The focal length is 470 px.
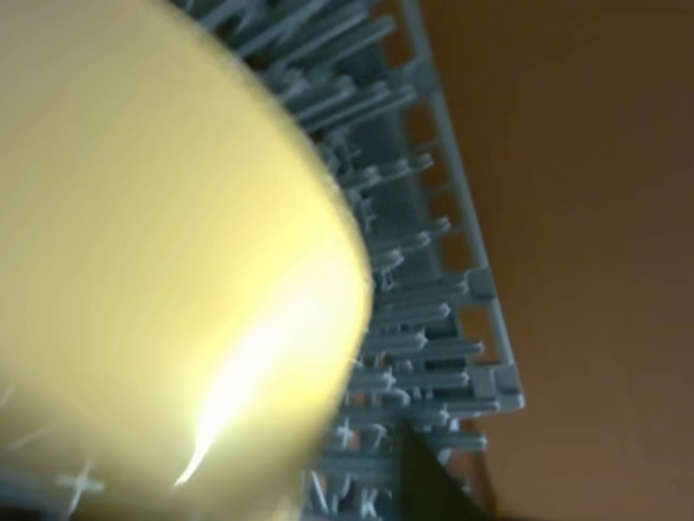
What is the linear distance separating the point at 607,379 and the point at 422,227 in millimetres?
226

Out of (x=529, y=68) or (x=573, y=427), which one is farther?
(x=573, y=427)

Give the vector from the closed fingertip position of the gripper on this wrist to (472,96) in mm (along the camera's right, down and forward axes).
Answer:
(119, -183, 336)

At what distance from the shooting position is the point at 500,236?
445mm

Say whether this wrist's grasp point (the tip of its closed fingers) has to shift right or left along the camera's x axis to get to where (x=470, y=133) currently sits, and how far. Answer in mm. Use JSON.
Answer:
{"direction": "right", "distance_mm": 118}

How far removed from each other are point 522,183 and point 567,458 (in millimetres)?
286

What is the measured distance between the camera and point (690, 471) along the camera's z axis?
0.435 m

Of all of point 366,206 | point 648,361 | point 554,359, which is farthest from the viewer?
point 554,359

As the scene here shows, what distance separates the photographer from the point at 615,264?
41.2 cm

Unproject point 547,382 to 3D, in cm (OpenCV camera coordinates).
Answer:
(19.6, 12.0, 47.2)

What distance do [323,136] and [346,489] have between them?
256mm

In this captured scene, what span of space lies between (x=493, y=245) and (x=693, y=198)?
0.154m

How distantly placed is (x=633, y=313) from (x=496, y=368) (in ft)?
0.407

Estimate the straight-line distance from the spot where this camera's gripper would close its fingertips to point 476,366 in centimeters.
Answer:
37.6

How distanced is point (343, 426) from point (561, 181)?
0.276 meters

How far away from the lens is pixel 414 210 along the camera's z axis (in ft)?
1.344

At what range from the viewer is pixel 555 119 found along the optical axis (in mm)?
419

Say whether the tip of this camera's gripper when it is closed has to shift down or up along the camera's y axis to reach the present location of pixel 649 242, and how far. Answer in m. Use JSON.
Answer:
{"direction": "up", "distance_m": 0.049}

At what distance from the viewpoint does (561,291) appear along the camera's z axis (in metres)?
0.438

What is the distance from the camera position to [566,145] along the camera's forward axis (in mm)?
411

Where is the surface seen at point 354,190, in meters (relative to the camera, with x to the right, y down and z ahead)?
(0.006, -0.056, 0.377)

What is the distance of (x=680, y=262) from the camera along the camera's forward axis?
393 millimetres

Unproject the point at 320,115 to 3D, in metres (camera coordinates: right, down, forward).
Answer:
(-0.020, -0.108, 0.349)

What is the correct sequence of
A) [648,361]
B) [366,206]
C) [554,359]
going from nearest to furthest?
[366,206]
[648,361]
[554,359]

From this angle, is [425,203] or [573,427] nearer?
[425,203]

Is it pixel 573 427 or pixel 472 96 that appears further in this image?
pixel 573 427

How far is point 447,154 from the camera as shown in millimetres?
413
